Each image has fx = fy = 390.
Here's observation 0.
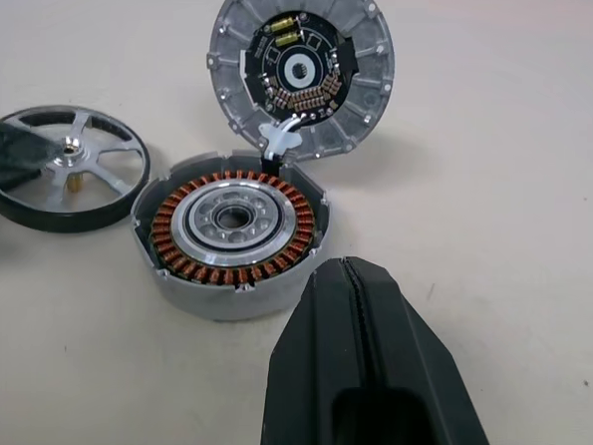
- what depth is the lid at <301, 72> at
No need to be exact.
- Approximately 8 inches
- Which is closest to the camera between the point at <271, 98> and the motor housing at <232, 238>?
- The motor housing at <232, 238>
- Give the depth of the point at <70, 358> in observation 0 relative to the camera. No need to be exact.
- Approximately 6 inches
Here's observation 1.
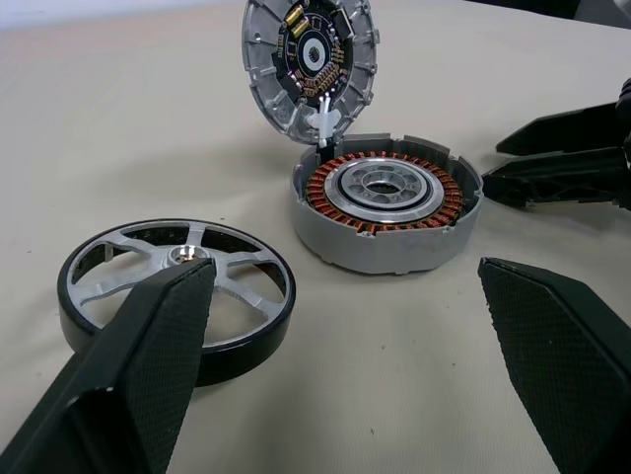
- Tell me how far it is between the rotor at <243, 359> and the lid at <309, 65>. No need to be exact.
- Approximately 6 inches
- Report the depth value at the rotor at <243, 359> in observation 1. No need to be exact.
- Approximately 5 inches
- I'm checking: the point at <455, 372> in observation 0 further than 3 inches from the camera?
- No
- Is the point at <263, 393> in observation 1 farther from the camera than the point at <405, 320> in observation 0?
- Yes
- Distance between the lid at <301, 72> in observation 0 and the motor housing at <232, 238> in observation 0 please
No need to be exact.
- Approximately 4 inches
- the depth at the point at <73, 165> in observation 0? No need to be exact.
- Approximately 8 inches
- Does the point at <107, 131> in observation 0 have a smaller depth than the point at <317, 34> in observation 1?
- No
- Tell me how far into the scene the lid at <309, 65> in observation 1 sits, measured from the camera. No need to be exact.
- Approximately 8 inches
